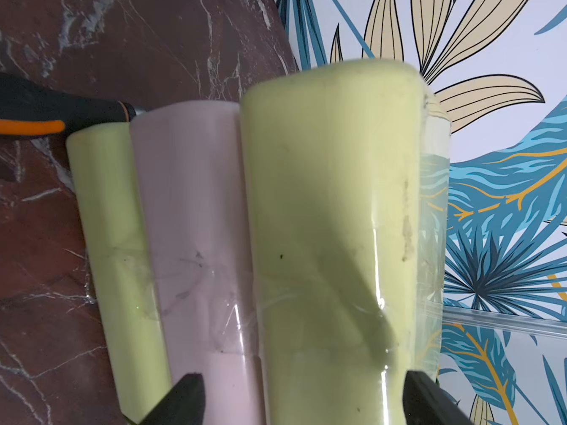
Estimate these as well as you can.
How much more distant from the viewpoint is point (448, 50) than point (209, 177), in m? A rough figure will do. Estimated 0.26 metres.
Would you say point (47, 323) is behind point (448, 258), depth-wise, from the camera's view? No.
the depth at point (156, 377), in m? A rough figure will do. 0.19 metres.
